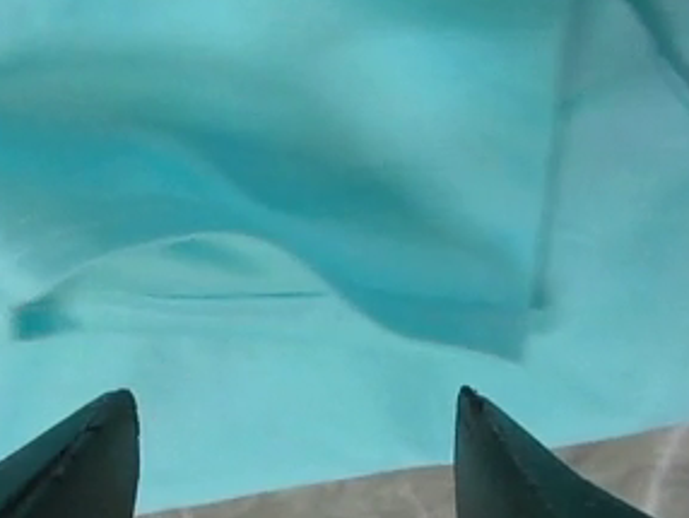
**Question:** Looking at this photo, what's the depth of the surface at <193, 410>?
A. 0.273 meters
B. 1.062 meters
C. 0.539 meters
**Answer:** A. 0.273 meters

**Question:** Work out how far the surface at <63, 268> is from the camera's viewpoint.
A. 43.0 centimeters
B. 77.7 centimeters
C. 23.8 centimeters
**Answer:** C. 23.8 centimeters

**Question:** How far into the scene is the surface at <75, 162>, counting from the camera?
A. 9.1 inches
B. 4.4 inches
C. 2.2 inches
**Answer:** A. 9.1 inches

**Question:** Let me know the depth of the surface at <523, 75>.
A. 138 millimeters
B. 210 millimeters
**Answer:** B. 210 millimeters

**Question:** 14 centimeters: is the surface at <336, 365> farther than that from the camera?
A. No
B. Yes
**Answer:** B. Yes

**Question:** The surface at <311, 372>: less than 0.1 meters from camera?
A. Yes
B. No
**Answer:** B. No

